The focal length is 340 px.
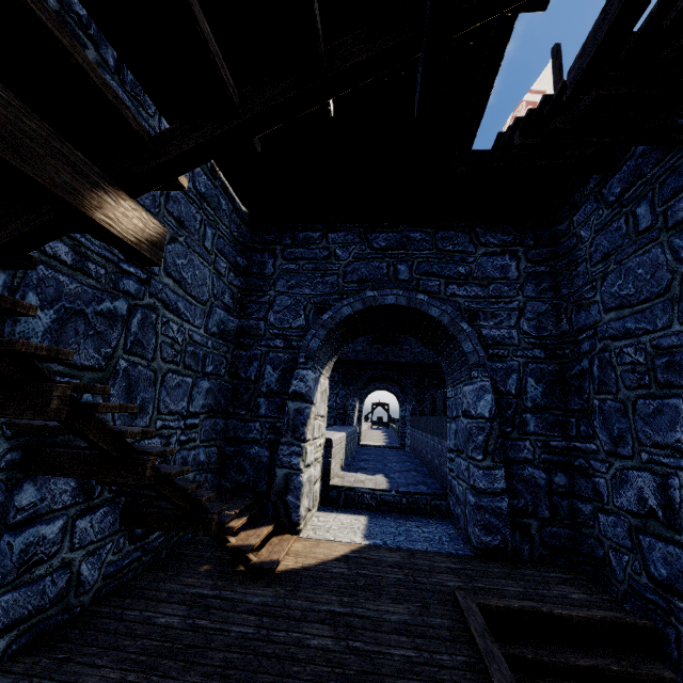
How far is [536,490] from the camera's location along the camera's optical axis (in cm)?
554

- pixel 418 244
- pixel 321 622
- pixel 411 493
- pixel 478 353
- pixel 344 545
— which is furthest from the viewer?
pixel 411 493

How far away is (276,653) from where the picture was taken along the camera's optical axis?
2.96m

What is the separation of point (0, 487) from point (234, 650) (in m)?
2.33

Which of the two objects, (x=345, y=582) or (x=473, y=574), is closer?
(x=345, y=582)

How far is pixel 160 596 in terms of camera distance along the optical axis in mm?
3723

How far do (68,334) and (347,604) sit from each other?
3.99 m

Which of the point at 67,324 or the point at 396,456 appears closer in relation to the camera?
the point at 67,324

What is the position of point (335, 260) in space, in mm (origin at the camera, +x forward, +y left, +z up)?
(6770, 116, 1597)

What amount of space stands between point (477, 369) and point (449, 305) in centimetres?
127

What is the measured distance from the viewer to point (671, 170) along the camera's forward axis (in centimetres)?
385

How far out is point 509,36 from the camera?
11.2 feet

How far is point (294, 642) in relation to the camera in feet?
10.2

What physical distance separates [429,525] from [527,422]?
9.44 feet

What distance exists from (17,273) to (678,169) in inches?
255

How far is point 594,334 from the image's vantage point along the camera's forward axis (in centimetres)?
512

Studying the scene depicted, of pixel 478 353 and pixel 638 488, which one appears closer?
pixel 638 488

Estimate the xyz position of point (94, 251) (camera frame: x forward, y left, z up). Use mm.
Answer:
(3361, 2432, 888)

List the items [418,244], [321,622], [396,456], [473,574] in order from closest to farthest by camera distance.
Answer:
[321,622]
[473,574]
[418,244]
[396,456]

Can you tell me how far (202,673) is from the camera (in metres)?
2.68

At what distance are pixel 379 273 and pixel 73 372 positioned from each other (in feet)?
16.3

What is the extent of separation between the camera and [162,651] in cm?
289

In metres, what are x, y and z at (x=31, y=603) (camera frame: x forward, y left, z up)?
(2.87, 2.61, -2.20)
